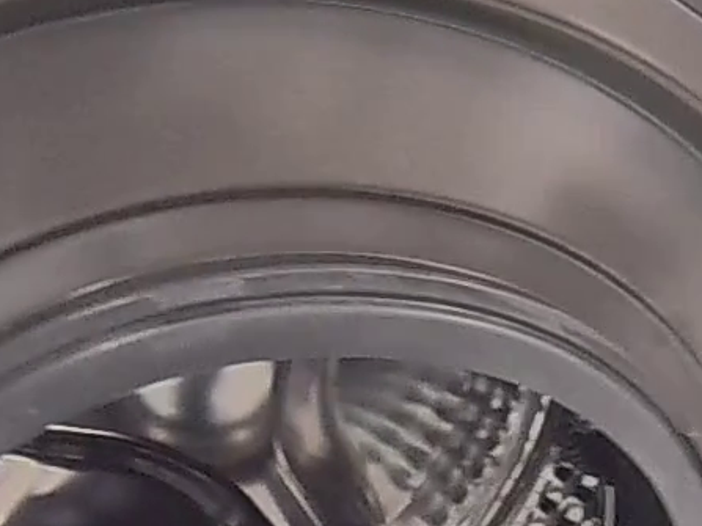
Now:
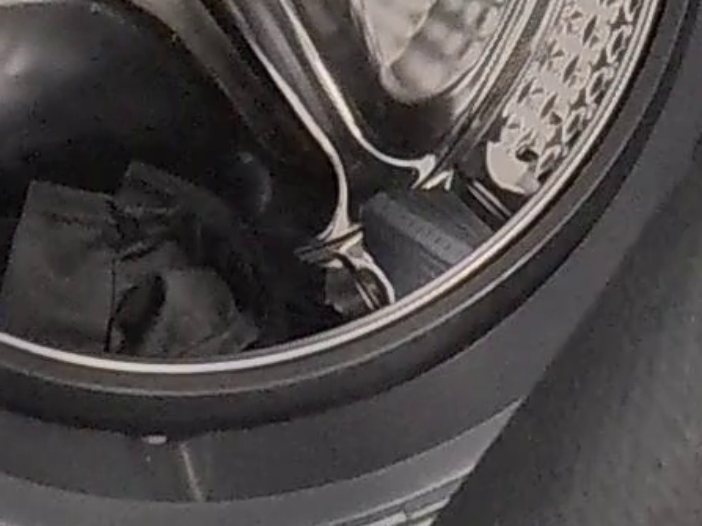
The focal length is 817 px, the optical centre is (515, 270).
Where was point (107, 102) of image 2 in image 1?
out of view
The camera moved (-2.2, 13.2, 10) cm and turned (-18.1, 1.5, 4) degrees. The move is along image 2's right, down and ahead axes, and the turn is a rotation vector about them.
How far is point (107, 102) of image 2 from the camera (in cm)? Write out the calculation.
Match in image 1: out of view, so can't triangulate
Depth by eye ≈ 41.4 cm
